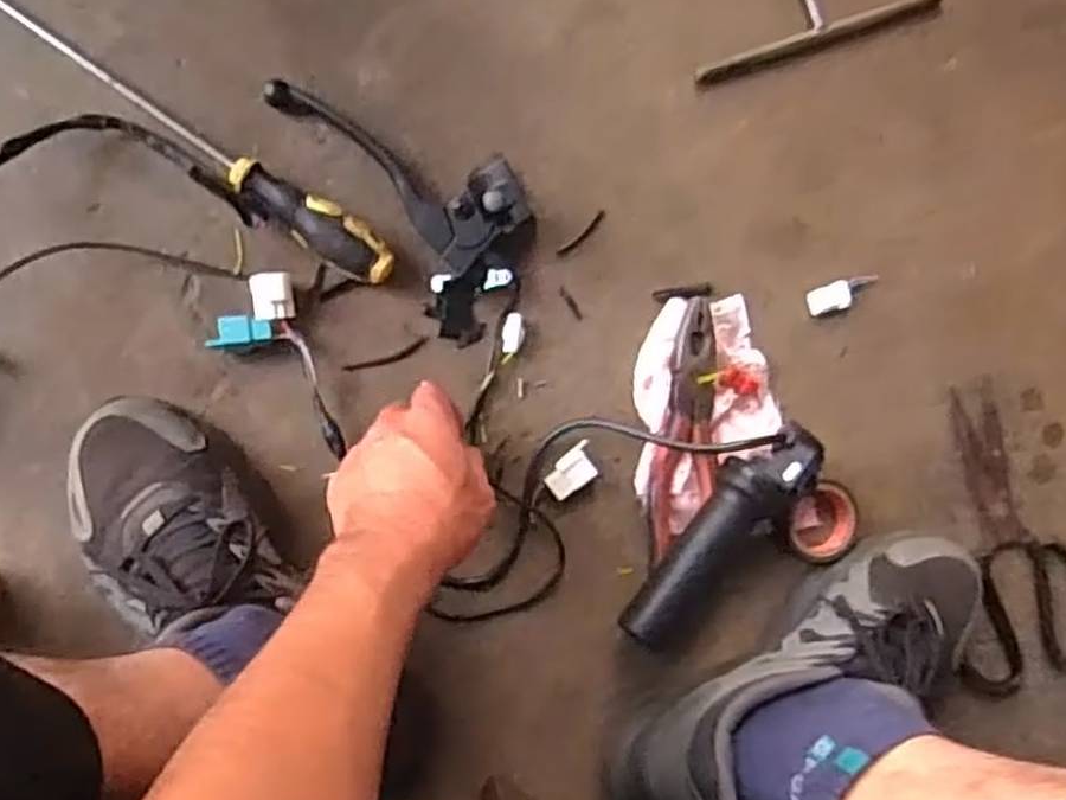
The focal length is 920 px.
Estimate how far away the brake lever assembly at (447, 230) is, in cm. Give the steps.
Endpoints: (274, 79), (472, 342)
Actual size: about 20.5 cm
Apparent size = sqrt((472 - 274)^2 + (342 - 79)^2) = 329 px
Depth = focal length * actual size / apparent size = 920 * 20.5 / 329 = 57.3 cm
